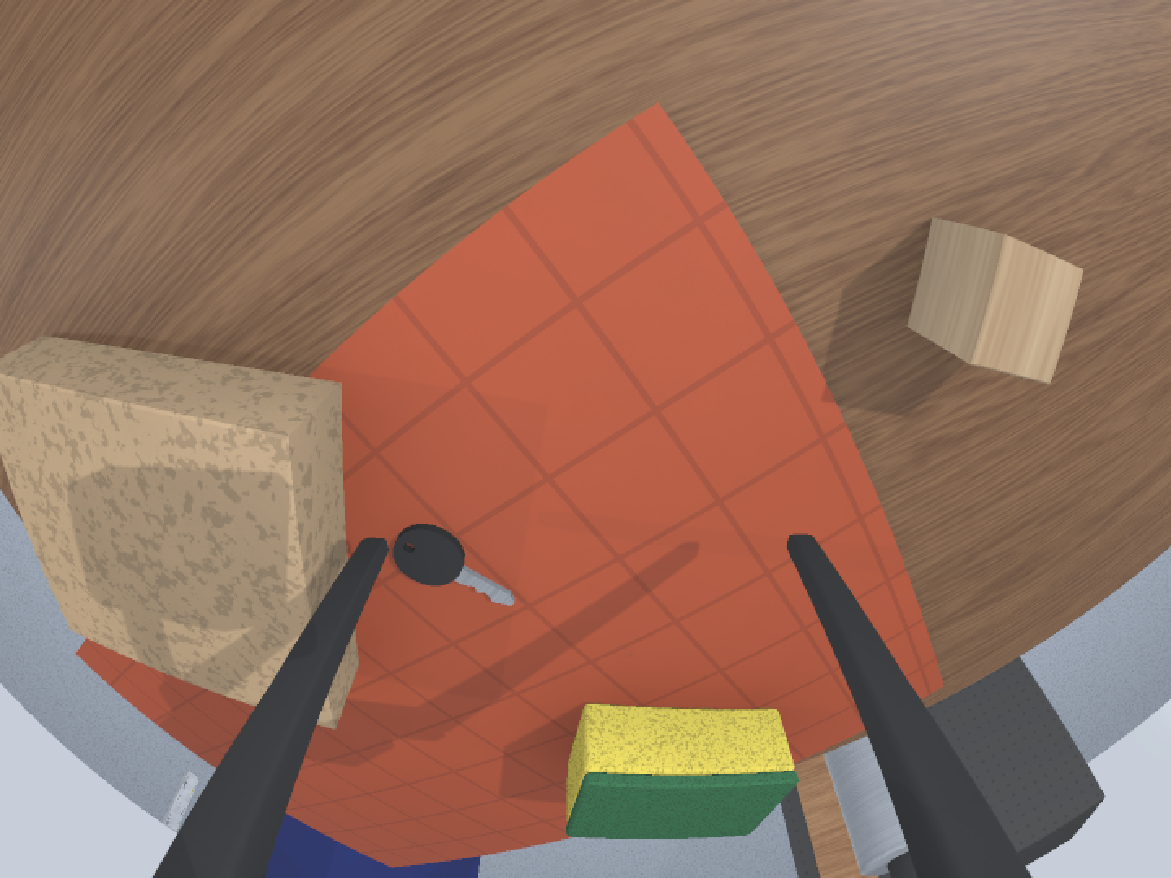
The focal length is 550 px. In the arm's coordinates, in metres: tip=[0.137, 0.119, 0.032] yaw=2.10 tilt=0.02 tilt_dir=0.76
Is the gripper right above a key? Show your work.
Key: at (441, 561)
Where the gripper would land: (586, 492)
Gap right in the image ≈ -0.048 m
Gap up in the image ≈ -0.024 m
Image right, in the arm's axes = (cos(yaw), sin(yaw)) = (cos(2.10), sin(2.10)) = (-0.505, 0.863)
Image up, in the arm's axes = (-sin(yaw), cos(yaw)) = (-0.863, -0.505)
Move = gap right × image right + gap up × image up = -0.048 × (-0.505, 0.863) + (-0.024) × (-0.863, -0.505) = (0.045, -0.029) m
New position = tip + move = (0.137, 0.119) + (0.045, -0.029) = (0.182, 0.090) m
Length of the move = √(0.045² + (-0.029)²) = 0.054 m
Lined up (within 0.02 m)? 0.054 ≥ 0.02, so no
